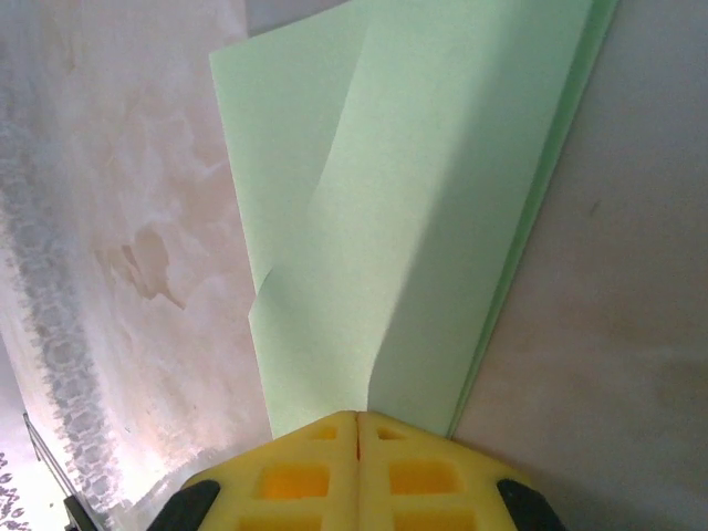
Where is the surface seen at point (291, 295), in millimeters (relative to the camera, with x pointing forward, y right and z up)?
(97, -14, -6)

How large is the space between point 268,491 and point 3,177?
321 millimetres

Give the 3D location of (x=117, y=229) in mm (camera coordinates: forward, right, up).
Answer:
(164, -90, 15)

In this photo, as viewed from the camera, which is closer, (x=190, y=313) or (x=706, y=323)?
(x=706, y=323)

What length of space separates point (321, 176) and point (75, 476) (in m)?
0.480

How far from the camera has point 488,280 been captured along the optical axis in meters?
0.064

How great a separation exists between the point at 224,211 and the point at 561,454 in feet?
0.289

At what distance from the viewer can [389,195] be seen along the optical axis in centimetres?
7.2

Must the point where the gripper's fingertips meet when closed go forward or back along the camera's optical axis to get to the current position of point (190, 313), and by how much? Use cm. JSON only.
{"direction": "forward", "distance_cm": 4.5}

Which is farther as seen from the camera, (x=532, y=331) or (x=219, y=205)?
(x=219, y=205)

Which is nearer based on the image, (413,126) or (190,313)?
(413,126)

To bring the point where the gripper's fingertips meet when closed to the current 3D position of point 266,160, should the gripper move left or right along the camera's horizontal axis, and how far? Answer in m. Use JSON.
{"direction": "left", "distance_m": 0.019}

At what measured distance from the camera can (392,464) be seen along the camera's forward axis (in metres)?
0.070

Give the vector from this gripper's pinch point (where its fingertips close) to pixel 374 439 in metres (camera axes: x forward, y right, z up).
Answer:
(-0.016, 0.003, 0.005)

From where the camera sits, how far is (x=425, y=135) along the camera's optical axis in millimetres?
65

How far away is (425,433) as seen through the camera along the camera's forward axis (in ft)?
0.261

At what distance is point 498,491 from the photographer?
6.1 cm

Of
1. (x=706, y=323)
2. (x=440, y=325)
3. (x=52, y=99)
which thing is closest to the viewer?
(x=706, y=323)

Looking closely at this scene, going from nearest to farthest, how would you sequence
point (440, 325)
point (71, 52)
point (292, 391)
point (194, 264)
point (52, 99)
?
point (440, 325) → point (292, 391) → point (194, 264) → point (71, 52) → point (52, 99)

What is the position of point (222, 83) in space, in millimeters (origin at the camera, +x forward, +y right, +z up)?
(96, -29, 41)

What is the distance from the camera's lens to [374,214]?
0.248 feet

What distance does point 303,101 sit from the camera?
8.0 centimetres

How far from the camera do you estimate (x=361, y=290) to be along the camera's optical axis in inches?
3.26

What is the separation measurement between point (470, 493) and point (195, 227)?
0.316 feet

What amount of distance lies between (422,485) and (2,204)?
0.368 meters

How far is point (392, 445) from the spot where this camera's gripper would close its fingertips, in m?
0.020

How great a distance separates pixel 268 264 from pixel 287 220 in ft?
0.046
